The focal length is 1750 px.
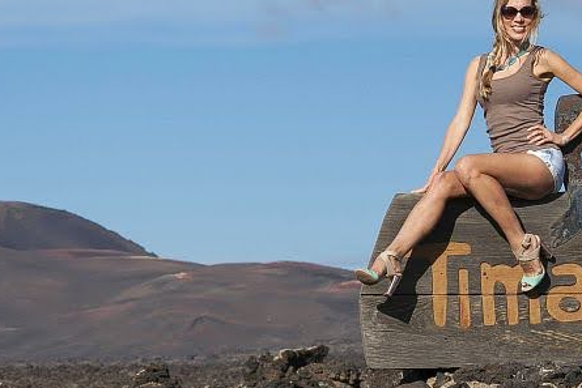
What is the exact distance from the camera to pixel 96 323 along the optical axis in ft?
254

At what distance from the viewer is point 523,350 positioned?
756 centimetres

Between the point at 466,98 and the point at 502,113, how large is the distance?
17 cm

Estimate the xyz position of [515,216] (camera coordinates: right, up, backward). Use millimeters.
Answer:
(959, -94, -7476)

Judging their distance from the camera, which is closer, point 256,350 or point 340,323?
point 256,350

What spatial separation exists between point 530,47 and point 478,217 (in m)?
0.76

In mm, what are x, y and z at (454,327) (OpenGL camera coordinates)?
(703, -572, -7565)

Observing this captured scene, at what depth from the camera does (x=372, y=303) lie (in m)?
7.60

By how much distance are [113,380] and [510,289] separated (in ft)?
59.1

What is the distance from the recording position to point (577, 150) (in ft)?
24.7

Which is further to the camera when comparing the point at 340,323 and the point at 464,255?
the point at 340,323

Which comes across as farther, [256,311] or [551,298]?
[256,311]

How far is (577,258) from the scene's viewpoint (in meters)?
7.54

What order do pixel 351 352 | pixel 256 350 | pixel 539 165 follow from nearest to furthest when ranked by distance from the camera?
1. pixel 539 165
2. pixel 351 352
3. pixel 256 350

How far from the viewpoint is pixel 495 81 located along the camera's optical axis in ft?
24.4

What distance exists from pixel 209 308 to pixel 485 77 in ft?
236

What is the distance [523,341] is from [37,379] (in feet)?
68.5

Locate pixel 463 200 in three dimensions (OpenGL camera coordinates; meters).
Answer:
(0.74, -0.03, -7.53)

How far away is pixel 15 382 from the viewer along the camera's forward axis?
26.1m

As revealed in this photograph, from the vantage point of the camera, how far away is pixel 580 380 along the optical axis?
7.48 meters

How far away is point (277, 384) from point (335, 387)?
1.13m

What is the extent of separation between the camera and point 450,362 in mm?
7578

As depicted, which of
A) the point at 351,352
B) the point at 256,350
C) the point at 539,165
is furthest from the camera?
the point at 256,350
